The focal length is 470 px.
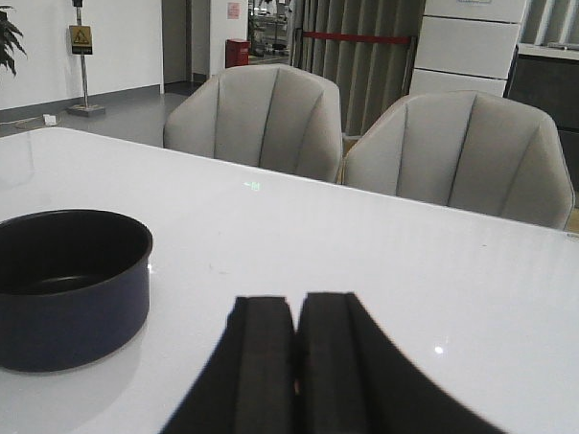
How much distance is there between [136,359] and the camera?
1.451ft

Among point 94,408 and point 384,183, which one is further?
point 384,183

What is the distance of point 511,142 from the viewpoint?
1063 mm

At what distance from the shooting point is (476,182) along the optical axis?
3.640ft

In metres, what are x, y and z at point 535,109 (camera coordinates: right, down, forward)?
(0.564, -0.247, 1.091)

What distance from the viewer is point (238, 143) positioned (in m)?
1.30

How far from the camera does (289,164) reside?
1251 mm

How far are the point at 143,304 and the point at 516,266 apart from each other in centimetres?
51.0

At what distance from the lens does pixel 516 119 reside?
3.526ft

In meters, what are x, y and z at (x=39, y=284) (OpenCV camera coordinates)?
(-0.272, 0.073, 0.518)

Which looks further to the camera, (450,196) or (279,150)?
(279,150)

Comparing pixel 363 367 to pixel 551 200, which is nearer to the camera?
pixel 363 367

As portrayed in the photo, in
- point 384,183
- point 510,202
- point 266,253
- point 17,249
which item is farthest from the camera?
point 384,183

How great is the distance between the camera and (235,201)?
2.670 feet

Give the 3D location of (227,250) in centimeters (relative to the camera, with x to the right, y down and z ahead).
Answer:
(-8.6, 4.6, 65.3)

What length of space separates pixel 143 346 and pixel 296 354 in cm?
40.0

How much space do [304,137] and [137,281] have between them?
83.0 centimetres

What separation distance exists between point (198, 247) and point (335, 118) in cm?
64.2

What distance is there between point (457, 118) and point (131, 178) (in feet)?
2.50

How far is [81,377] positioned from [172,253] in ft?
0.77

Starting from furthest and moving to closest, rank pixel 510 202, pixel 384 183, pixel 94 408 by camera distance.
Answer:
pixel 384 183 > pixel 510 202 > pixel 94 408

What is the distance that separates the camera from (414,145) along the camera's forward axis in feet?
3.76

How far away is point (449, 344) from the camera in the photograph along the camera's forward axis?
509 millimetres
